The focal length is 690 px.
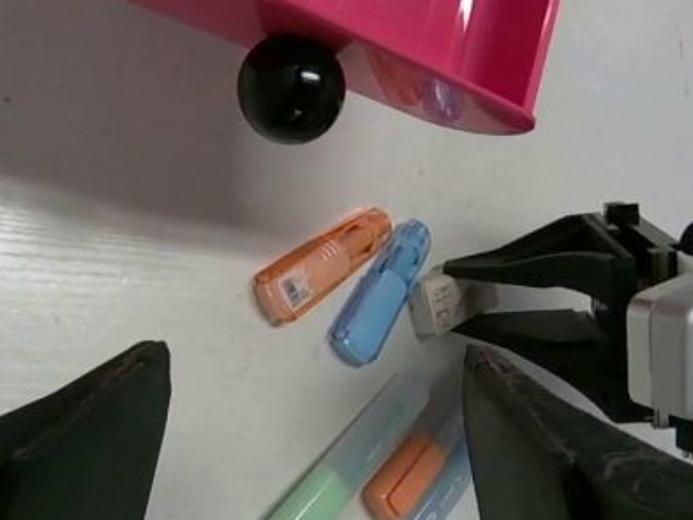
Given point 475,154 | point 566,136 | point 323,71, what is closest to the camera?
point 323,71

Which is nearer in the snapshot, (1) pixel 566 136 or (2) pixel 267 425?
(2) pixel 267 425

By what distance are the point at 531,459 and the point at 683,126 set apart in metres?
0.573

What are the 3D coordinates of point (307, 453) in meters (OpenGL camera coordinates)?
(-0.019, -0.093, -0.330)

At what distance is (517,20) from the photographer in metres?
0.244

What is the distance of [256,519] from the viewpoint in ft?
1.015

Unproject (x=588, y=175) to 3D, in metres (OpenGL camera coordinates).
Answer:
(0.171, 0.060, -0.493)

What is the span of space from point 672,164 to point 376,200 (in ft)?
1.061

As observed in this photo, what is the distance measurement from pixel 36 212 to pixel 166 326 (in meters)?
0.069

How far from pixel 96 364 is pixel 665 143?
48.2cm

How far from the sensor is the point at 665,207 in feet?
1.829

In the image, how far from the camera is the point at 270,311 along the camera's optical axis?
319 mm

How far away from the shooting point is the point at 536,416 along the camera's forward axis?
10.0 centimetres

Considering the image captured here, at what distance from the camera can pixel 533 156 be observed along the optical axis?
455 mm

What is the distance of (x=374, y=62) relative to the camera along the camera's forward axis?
0.203 meters

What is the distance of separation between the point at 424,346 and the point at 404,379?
0.085 ft

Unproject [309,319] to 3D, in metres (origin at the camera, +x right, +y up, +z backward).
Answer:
(-0.018, -0.029, -0.337)

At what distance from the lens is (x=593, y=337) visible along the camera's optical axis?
0.344 meters

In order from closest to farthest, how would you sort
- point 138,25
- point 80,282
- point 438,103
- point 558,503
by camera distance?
point 558,503 < point 438,103 < point 80,282 < point 138,25

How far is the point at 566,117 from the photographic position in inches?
19.03

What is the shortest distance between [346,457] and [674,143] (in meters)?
0.412

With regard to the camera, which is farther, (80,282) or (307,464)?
(307,464)

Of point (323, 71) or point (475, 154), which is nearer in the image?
point (323, 71)
